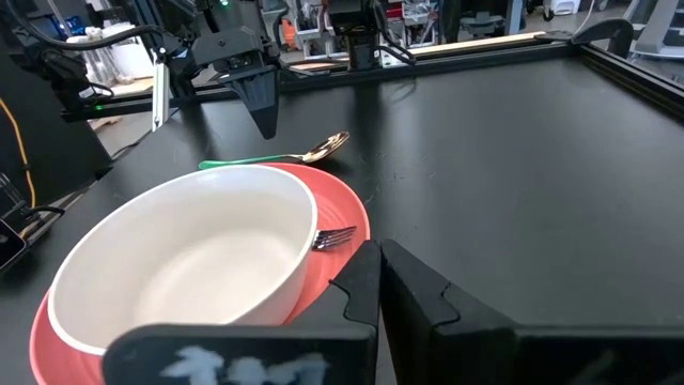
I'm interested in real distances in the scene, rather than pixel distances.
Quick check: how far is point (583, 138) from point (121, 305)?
The distance separating point (583, 138) and point (121, 305) is roughly 472 mm.

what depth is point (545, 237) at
Relative to the camera, point (545, 237) sits at a depth of 278 mm.

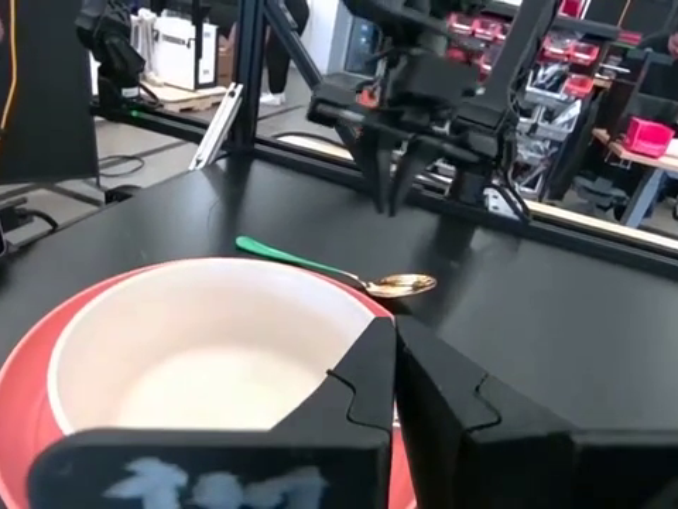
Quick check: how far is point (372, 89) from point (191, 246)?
The distance separating point (372, 89) and point (191, 246) is roughly 227 mm.

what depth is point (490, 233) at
Relative to the camera, point (490, 233) sits at a depth of 630 mm.

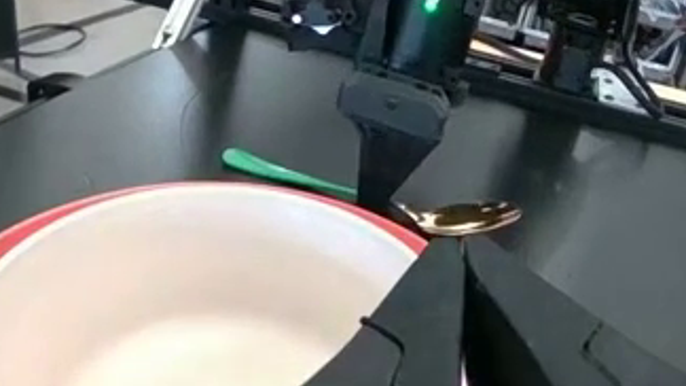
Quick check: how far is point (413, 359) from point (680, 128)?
The distance separating point (413, 359) and point (680, 128) is roughly 644 mm.

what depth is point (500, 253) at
Relative to the camera, point (500, 253) sits at a depth of 98 mm.

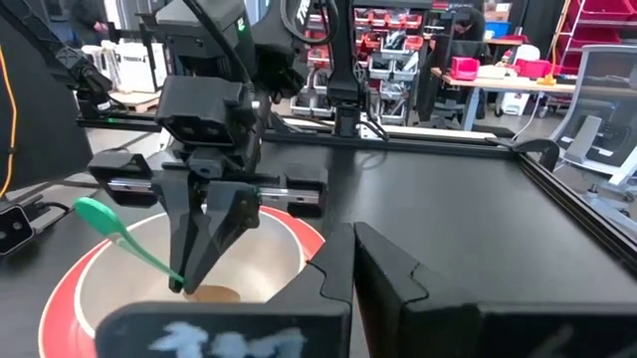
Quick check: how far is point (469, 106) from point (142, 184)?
The distance separating point (469, 106) and point (142, 184) is roughly 2641 mm.

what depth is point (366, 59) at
Relative to the camera, point (366, 59) sits at a depth of 2149 mm.

